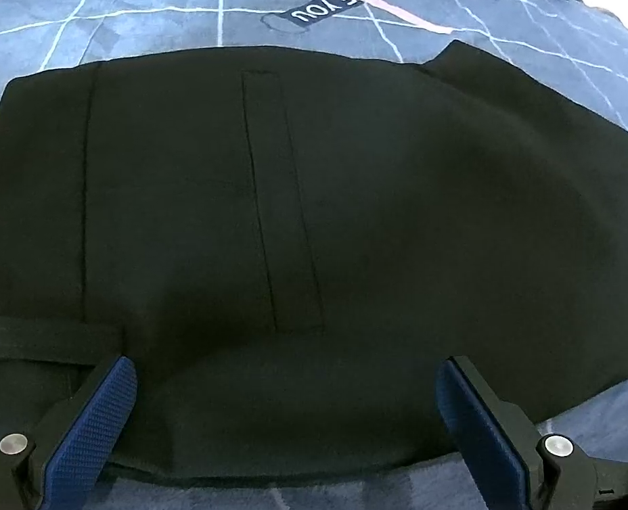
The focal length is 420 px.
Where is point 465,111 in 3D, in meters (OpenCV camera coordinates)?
(0.082, -0.076, 0.204)

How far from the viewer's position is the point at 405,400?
13.1cm

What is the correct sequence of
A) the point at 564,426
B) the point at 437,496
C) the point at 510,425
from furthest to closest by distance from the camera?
1. the point at 564,426
2. the point at 437,496
3. the point at 510,425

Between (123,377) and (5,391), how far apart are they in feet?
0.145

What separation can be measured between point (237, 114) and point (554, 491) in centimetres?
16.2

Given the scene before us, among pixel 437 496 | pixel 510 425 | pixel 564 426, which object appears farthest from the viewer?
pixel 564 426

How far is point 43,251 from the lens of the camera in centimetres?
11.7

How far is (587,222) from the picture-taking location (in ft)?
0.632

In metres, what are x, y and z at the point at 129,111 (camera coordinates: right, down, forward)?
(-0.073, -0.058, 0.148)

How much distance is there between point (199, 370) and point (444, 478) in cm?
9.6

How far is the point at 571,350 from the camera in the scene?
157mm

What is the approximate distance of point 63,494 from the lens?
0.199 ft

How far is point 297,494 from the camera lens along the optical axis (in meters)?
0.122

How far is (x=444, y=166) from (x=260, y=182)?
86mm

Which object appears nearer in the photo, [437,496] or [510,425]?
[510,425]

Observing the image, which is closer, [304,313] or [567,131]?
[304,313]

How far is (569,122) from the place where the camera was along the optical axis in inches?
9.50

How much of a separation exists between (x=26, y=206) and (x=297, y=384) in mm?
111

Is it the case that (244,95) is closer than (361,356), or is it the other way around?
(361,356)

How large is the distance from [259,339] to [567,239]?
159mm

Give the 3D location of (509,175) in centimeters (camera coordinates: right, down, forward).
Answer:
(9.9, -3.9, 18.9)

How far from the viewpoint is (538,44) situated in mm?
359

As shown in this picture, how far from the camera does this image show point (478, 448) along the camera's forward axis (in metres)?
0.084
